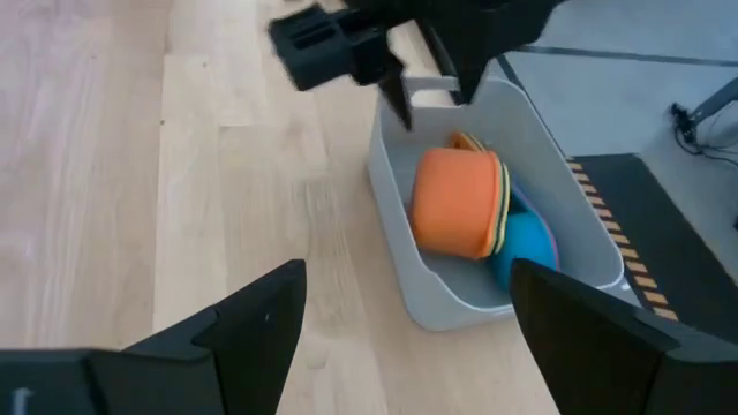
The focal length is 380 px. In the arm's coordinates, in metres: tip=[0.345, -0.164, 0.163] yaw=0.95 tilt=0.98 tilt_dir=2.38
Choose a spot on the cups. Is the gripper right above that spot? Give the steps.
Cups: pixel (461, 208)
Where the gripper would land: (330, 381)
Gap right in the image ≈ 0.075 m
Gap up in the image ≈ 0.100 m
Image right, in the arm's axes = (cos(yaw), sin(yaw)) = (cos(0.95), sin(0.95)) = (0.582, 0.813)
Image up, in the arm's axes = (-sin(yaw), cos(yaw)) = (-0.813, 0.582)
Move = gap right × image right + gap up × image up = 0.075 × (0.582, 0.813) + 0.100 × (-0.813, 0.582) = (-0.038, 0.119) m
New position = tip + move = (0.345, -0.164) + (-0.038, 0.119) = (0.307, -0.045) m
Length of the move = √((-0.038)² + 0.119²) = 0.125 m
Lined up (within 0.02 m)? 0.125 ≥ 0.02, so no
